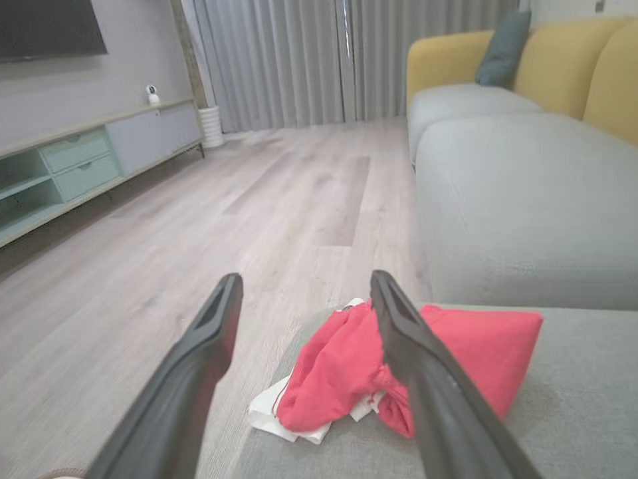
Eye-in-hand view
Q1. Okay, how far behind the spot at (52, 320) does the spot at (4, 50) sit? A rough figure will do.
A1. 49 centimetres

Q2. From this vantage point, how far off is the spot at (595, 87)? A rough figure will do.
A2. 124 centimetres

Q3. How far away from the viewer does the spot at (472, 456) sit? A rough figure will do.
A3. 5 centimetres

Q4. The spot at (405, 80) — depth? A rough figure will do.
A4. 338 centimetres

